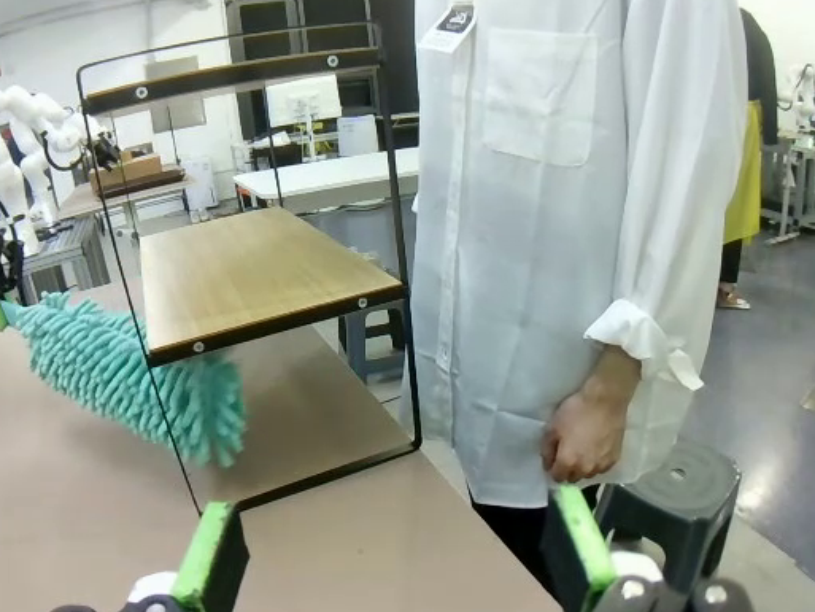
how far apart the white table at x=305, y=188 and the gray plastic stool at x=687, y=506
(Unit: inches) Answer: 57.8
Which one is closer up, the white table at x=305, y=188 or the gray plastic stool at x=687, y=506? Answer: gray plastic stool
